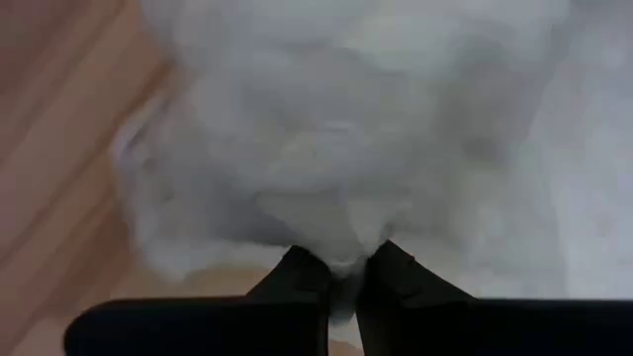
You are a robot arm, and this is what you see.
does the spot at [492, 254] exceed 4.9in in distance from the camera yep
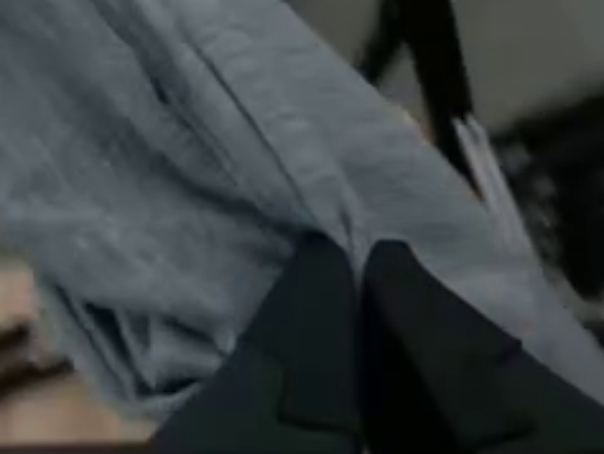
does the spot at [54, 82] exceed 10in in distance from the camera nope
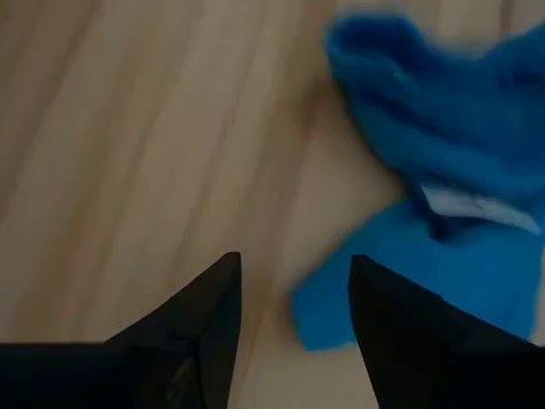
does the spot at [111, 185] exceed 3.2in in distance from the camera yep
